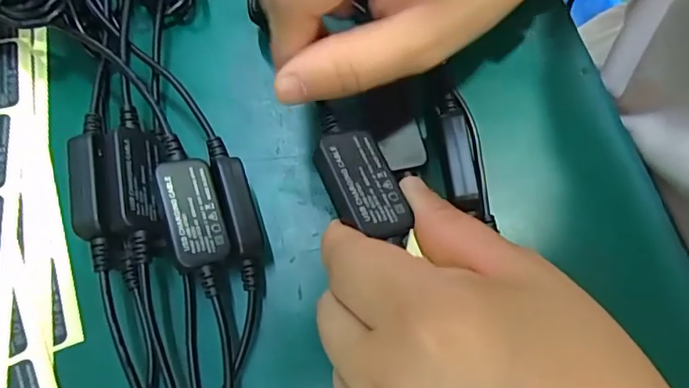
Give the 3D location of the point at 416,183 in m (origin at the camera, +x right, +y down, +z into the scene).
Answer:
(0.025, -0.004, 0.175)

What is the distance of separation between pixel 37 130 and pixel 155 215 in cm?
8.7

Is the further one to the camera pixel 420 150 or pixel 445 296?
pixel 420 150

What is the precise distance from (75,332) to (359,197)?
0.436ft

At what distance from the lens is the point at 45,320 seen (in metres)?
0.20

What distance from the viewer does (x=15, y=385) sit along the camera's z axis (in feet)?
0.64

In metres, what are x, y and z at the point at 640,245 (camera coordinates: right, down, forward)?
(0.128, 0.022, 0.216)

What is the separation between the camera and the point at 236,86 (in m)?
0.25

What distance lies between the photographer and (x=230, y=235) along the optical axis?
0.643 ft

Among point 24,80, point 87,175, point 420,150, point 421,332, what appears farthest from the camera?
point 24,80

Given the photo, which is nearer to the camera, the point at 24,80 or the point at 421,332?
the point at 421,332

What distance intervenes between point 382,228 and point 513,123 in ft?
0.35

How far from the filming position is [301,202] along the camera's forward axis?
0.727ft

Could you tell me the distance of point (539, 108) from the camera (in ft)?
0.77

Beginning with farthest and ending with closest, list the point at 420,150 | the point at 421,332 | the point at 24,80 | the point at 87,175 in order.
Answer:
the point at 24,80, the point at 420,150, the point at 87,175, the point at 421,332

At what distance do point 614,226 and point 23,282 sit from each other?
9.94 inches

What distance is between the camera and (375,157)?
0.17 metres

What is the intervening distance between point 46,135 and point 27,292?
0.07 meters

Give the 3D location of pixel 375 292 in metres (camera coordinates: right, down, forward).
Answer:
(0.008, 0.025, 0.127)

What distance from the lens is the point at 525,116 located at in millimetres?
234

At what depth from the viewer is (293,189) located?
22.3 centimetres

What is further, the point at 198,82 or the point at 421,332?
the point at 198,82

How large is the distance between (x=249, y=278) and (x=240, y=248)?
12mm
